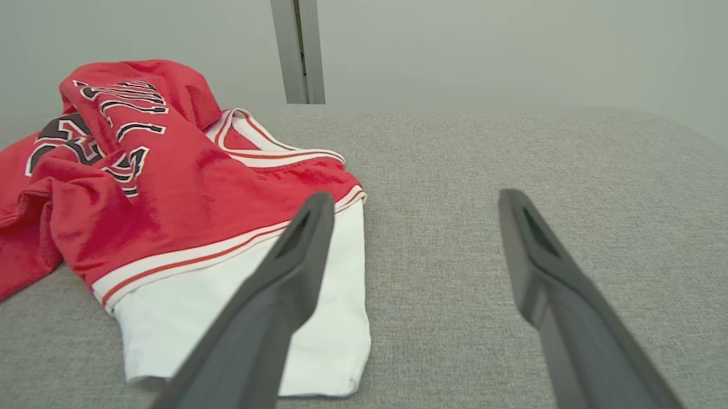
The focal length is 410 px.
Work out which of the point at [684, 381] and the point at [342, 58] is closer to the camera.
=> point at [684, 381]
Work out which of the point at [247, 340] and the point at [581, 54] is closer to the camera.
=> point at [247, 340]
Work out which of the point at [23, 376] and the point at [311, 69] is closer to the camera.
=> point at [23, 376]
